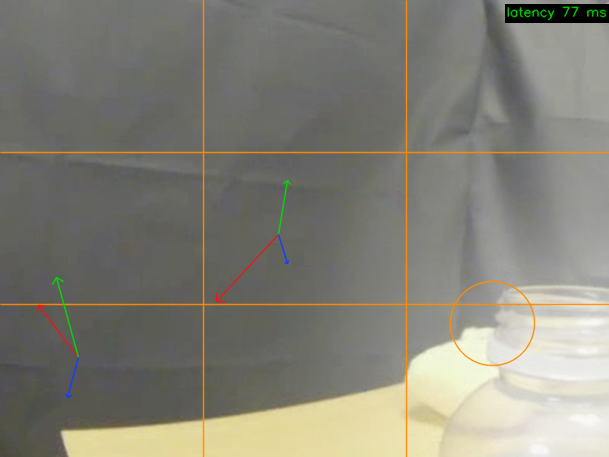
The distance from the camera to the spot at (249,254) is 1030mm.
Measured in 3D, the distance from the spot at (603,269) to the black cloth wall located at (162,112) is 1004mm.
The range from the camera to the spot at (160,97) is 937mm.
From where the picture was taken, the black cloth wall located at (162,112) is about 942mm away.
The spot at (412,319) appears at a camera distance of 1170mm.
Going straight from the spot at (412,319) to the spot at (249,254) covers 438mm.
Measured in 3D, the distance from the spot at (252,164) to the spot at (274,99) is 161mm.
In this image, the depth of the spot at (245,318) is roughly 1026mm.
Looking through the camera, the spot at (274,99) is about 1042mm away.
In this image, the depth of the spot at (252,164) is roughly 1028mm.
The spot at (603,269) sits 931mm from the camera.
